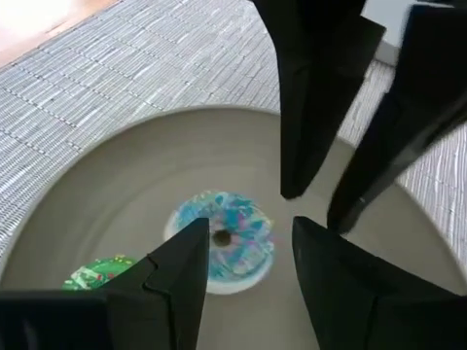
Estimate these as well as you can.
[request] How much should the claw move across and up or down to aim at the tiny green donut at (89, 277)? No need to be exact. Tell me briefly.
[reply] Slide 6 centimeters left and 2 centimeters down.
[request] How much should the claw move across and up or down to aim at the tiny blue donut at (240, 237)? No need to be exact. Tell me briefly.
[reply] Slide 0 centimeters left and 2 centimeters down.
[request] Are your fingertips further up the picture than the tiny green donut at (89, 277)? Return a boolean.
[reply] True.
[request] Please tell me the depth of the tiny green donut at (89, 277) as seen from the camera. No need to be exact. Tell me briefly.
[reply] It's 12 centimeters away.
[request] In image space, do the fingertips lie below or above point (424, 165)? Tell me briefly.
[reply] The fingertips appear below point (424, 165) in the picture.
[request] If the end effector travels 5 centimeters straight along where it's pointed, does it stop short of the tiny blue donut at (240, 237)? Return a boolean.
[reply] false
